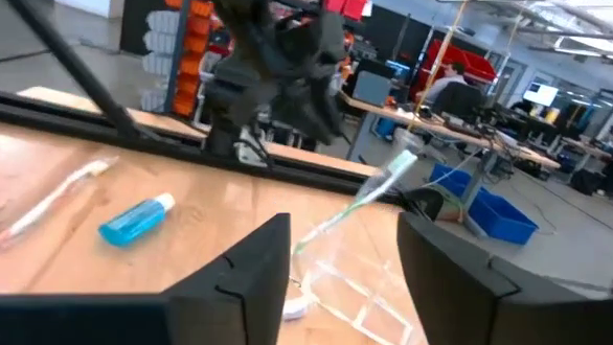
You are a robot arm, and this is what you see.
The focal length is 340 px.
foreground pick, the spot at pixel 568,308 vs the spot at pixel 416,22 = spot at pixel 568,308
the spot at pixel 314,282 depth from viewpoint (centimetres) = 39
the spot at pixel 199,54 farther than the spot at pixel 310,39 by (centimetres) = 199
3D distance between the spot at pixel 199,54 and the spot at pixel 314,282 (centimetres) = 229
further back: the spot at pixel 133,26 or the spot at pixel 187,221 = spot at pixel 133,26
